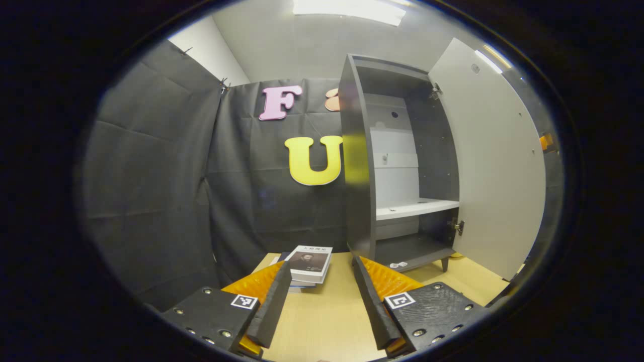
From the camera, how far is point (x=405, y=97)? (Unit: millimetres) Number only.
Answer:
718
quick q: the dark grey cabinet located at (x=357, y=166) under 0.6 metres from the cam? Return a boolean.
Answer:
True
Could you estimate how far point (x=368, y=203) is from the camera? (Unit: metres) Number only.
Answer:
0.425
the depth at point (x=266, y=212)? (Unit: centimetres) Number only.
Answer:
91.2
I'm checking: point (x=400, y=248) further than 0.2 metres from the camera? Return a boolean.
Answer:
True
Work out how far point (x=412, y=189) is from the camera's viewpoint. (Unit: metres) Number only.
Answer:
0.721
